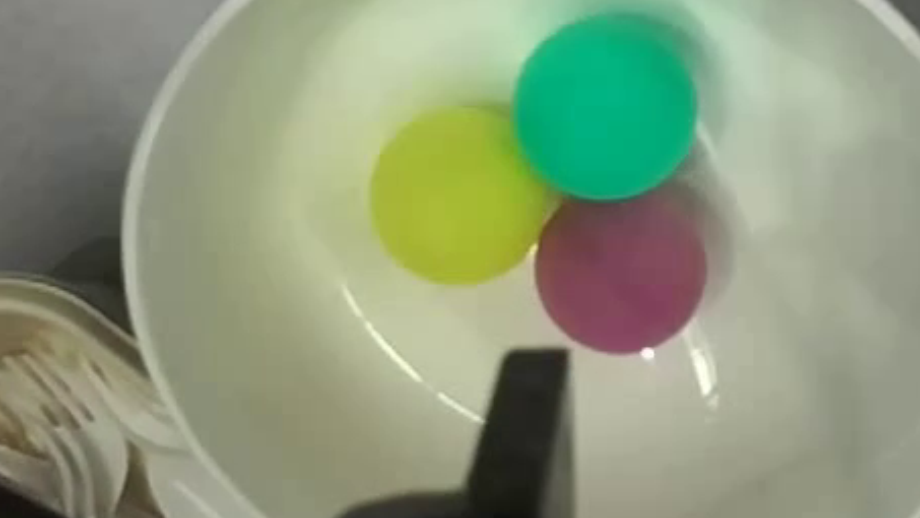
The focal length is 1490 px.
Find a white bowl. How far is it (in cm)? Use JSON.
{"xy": [776, 433], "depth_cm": 35.2}
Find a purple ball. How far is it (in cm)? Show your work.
Position in the image: (622, 250)
Opposite edges: (536, 284), (707, 262)
Apparent size = √((707 − 536)² + (284 − 262)²) = 172 px
Physical size ≈ 3.9 cm
Depth = focal length × physical size / apparent size = 1490 × 3.9 / 172 = 33.8 cm
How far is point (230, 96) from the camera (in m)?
0.298
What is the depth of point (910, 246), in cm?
32.0
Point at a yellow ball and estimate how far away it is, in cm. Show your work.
Position in the image: (460, 206)
Opposite edges: (410, 122), (501, 274)
Apparent size = √((501 − 410)² + (274 − 122)²) = 177 px
Physical size ≈ 3.9 cm
Depth = focal length × physical size / apparent size = 1490 × 3.9 / 177 = 32.8 cm
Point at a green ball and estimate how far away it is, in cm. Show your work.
Position in the image: (604, 108)
Opposite edges: (563, 27), (645, 190)
Apparent size = √((645 − 563)² + (190 − 27)²) = 182 px
Physical size ≈ 3.9 cm
Depth = focal length × physical size / apparent size = 1490 × 3.9 / 182 = 31.9 cm
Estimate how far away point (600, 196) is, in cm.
32.0
